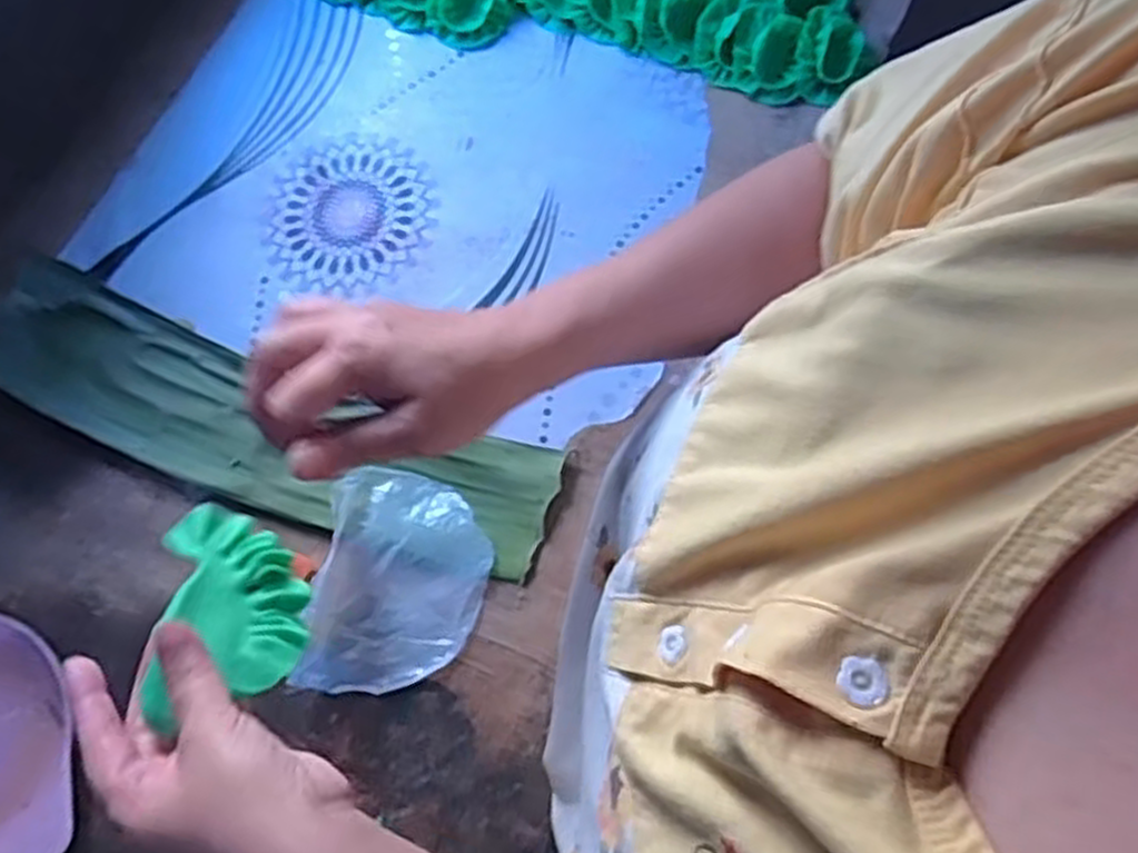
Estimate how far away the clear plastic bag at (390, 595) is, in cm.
56.0
